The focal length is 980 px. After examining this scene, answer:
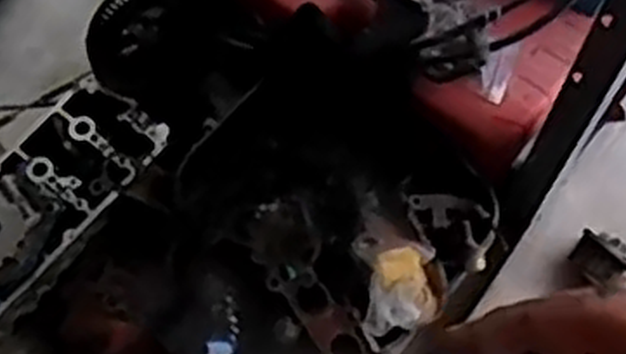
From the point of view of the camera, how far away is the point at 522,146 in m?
1.333

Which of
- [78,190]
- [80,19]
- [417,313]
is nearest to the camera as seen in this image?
[417,313]

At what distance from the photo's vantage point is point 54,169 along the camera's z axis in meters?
1.334

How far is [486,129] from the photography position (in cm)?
131.3

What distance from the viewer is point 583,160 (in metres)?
1.461

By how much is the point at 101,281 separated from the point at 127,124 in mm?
223

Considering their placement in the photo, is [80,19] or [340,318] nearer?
[340,318]

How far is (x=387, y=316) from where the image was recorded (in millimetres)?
1199

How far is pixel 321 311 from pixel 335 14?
42.5 centimetres

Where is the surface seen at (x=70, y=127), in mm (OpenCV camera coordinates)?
(-339, -69, 1356)

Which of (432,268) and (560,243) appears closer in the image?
(432,268)

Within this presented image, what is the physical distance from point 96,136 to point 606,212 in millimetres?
724

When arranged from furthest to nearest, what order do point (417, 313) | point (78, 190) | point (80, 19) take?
1. point (80, 19)
2. point (78, 190)
3. point (417, 313)

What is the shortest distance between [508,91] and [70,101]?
606 millimetres

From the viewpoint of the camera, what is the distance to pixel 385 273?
1199 millimetres

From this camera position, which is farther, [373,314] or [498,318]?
[373,314]

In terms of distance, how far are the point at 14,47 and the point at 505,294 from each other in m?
0.845

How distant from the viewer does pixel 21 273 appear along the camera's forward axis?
1.273 metres

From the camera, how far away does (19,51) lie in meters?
1.542

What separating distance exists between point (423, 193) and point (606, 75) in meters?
0.334

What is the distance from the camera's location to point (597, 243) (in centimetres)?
137.5

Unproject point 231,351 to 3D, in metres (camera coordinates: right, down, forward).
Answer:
(-0.105, 0.223, 1.260)

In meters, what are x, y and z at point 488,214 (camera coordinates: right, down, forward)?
(0.227, 0.048, 1.297)
